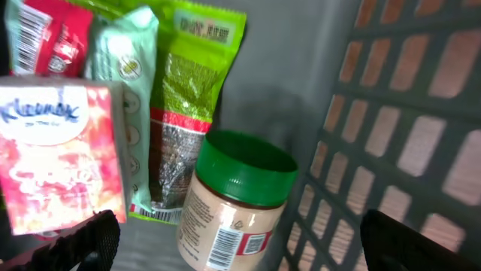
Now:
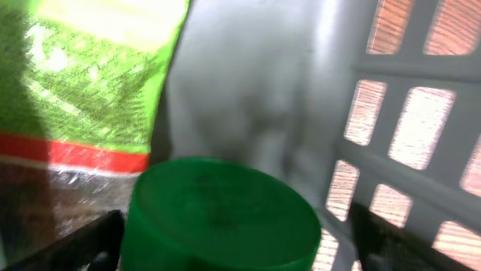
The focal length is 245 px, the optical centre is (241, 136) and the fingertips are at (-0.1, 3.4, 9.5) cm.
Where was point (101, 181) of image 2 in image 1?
[187, 134]
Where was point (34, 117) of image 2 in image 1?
[163, 98]
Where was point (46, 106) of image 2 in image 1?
[168, 93]
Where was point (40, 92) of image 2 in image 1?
[168, 87]
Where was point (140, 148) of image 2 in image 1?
[208, 119]
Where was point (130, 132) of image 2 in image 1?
[204, 110]
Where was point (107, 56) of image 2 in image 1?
[198, 72]
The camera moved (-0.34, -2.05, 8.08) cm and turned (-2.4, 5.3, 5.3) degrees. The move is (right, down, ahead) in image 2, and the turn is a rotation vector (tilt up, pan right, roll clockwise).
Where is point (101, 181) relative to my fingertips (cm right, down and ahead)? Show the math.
Same point in image 1: (187, 134)
Lens distortion: small
With the camera's turn undone = (187, 134) rotated by (2.4, -5.3, -5.3) degrees = (162, 130)
Disparity in x = 162 - 101 = 61 px
Pixels from centre = 162 - 241 = -79 px
Depth = (focal length · move right - pixels from centre · move ahead) / disparity = (245 · (-0.34) - (-79) · 8.08) / 61 = (-83.3 - (-638.32)) / 61 = 555.02 / 61 = 9.1 cm
Right of the camera = (x - centre x) · depth / focal length = (101 - 241) · 9.1 / 245 = -5.2 cm
Down from the camera = (y - centre y) · depth / focal length = (181 - 136) · 9.1 / 245 = 1.7 cm
Offset = (right, down, depth) - fingertips = (-5.2, 1.7, 9.1) - (-0.1, 3.4, 9.5) = (-5.1, -1.7, -0.4) cm
Would the fingertips close on that exact spot? no
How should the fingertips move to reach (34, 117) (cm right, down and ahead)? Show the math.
Same point in image 1: (163, 98)
Lens distortion: small
With the camera's turn undone = (163, 98) rotated by (2.4, -5.3, -5.3) degrees = (133, 95)
Disparity in x = 133 - 34 = 99 px
Pixels from centre = 133 - 241 = -108 px
Depth = (focal length · move right - pixels from centre · move ahead) / disparity = (245 · (-0.34) - (-108) · 8.08) / 99 = (-83.3 - (-872.64)) / 99 = 789.34 / 99 = 8.0 cm
Right of the camera = (x - centre x) · depth / focal length = (34 - 241) · 8.0 / 245 = -6.8 cm
Down from the camera = (y - centre y) · depth / focal length = (117 - 136) · 8.0 / 245 = -0.6 cm
Offset = (right, down, depth) - fingertips = (-6.8, -0.6, 8.0) - (-0.1, 3.4, 9.5) = (-6.7, -4.0, -1.5) cm
Would the fingertips close on that exact spot? no
